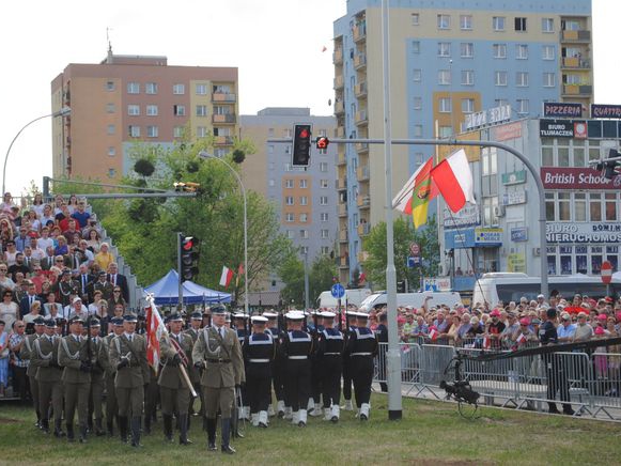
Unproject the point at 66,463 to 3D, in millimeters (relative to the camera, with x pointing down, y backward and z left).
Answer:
(3068, -16730, 3246)

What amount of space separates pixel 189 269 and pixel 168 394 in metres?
12.1

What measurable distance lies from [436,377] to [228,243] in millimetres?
48409

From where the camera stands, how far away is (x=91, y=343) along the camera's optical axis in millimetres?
19794

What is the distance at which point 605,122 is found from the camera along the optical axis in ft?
247

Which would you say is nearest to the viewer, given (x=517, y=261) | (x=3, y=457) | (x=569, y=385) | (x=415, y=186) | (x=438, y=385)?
(x=3, y=457)

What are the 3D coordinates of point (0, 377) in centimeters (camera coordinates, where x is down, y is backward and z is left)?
(290, -2519, 621)

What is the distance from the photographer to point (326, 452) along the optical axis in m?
17.0

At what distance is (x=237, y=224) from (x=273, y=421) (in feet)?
175

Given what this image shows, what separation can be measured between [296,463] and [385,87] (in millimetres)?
8355

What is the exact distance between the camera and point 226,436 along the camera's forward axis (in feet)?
56.9

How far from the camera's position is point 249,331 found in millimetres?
21400

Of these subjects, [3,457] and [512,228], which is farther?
[512,228]

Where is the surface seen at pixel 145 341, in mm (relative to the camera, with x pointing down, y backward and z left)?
(1637, -18943, 2484)

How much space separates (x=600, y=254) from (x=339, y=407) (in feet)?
187

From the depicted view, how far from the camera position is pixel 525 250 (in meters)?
74.2

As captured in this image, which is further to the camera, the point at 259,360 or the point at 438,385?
the point at 438,385

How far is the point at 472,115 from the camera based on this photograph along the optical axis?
79544 mm

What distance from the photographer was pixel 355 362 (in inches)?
860

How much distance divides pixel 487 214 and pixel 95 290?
53.9 meters

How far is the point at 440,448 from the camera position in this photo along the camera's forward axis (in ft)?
56.3

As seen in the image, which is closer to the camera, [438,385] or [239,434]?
[239,434]

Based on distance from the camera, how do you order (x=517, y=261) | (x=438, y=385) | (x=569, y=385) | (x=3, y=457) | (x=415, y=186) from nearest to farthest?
(x=3, y=457), (x=569, y=385), (x=438, y=385), (x=415, y=186), (x=517, y=261)
